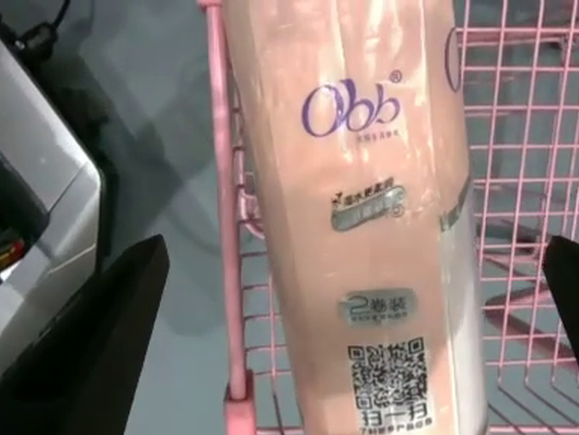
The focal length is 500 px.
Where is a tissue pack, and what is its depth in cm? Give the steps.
Location: (365, 227)
Endpoints: (269, 254), (471, 230)
Size in the image = √((471 − 269)² + (254 − 230)²) = 203 px
Physical size ≈ 7.0 cm
Depth = focal length × physical size / size in the image = 500 × 7.0 / 203 = 17.2 cm
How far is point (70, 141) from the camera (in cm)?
58.8
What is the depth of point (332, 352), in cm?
17.4
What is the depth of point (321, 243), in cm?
16.5
